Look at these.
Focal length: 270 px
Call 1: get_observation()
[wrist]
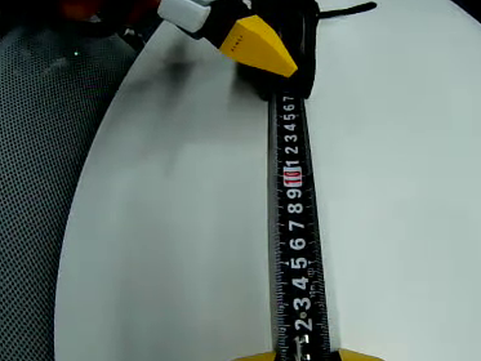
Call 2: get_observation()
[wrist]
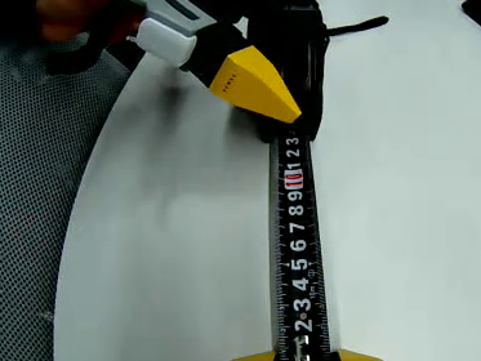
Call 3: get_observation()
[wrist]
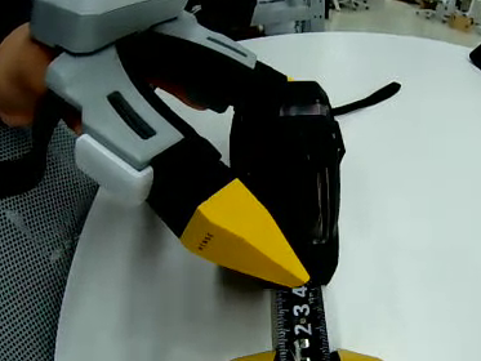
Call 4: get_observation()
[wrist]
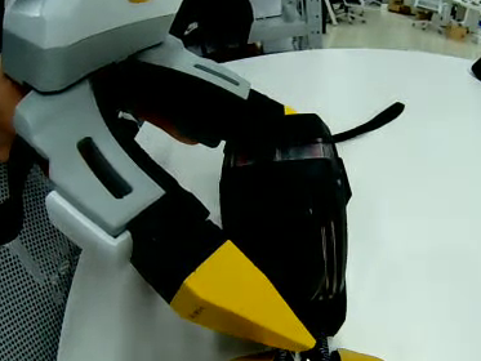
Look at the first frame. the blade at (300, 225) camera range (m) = 0.13
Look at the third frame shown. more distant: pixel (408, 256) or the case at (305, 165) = pixel (408, 256)
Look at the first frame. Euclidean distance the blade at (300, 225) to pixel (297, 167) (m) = 0.04
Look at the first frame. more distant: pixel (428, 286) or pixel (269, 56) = pixel (269, 56)
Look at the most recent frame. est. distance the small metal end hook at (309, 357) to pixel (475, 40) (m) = 4.36
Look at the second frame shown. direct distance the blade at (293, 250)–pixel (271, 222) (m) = 0.02
